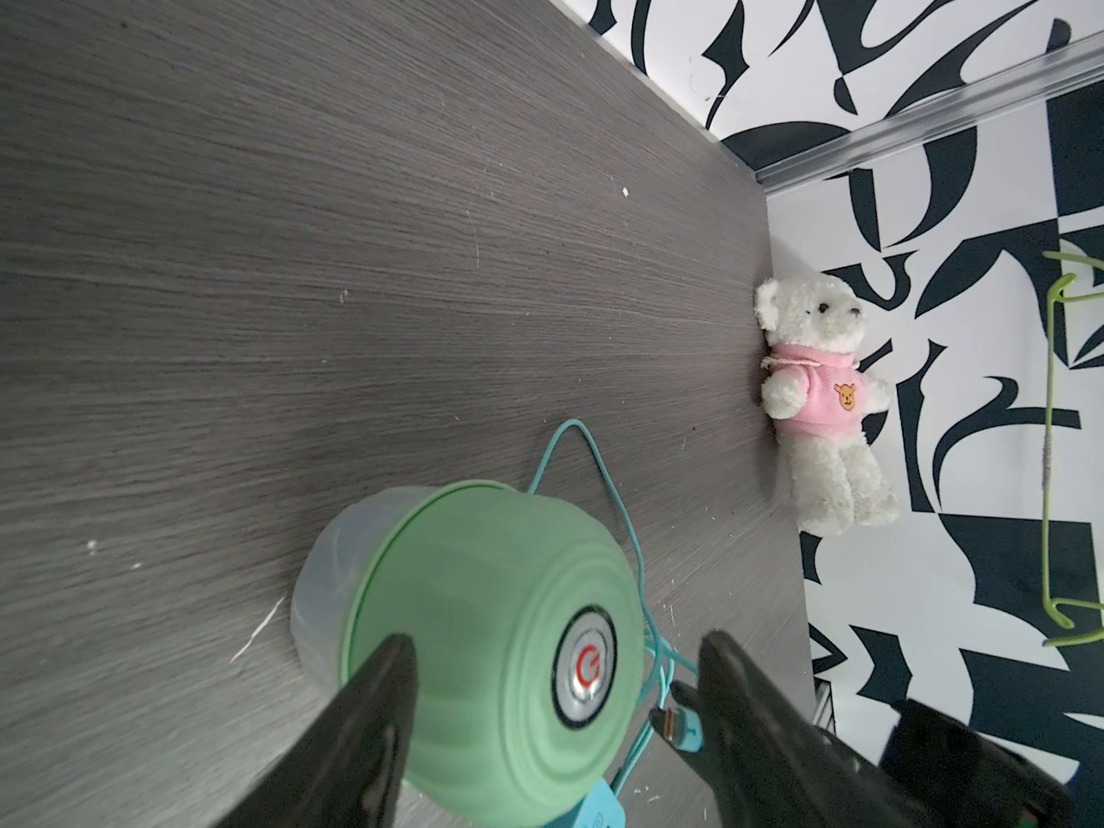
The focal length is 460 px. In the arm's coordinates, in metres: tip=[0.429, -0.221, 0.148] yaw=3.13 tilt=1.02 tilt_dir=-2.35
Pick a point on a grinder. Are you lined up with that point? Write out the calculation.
Grinder: at (490, 615)
Where the gripper would land if lowered straight down: (475, 637)
Gap right in the image ≈ 0.004 m
Gap up in the image ≈ 0.004 m
Image right, in the arm's axes = (cos(yaw), sin(yaw)) = (cos(3.13), sin(3.13)) = (-1.000, 0.012)
Image up, in the arm's axes = (-sin(yaw), cos(yaw)) = (-0.012, -1.000)
Move = gap right * image right + gap up * image up = 0.004 * (-1.000, 0.012) + 0.004 * (-0.012, -1.000) = (-0.004, -0.004) m
New position = tip + move = (0.429, -0.221) + (-0.004, -0.004) = (0.425, -0.225) m
Length of the move = sqrt((-0.004)^2 + (-0.004)^2) = 0.006 m
Lined up (within 0.02 m)? 0.006 < 0.02, so yes
